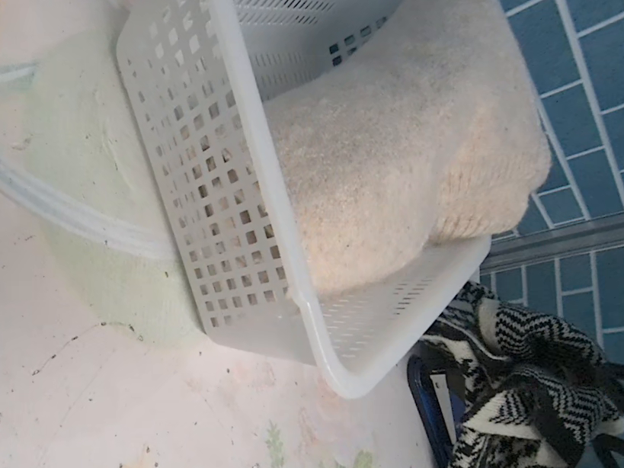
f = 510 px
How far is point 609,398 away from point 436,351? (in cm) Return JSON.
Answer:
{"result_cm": 14.2}
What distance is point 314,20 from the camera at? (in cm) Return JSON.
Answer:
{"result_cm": 50.9}
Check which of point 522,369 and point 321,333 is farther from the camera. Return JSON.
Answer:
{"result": "point 522,369"}
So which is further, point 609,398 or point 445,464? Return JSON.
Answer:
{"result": "point 445,464"}
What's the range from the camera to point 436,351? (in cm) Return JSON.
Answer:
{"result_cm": 60.9}
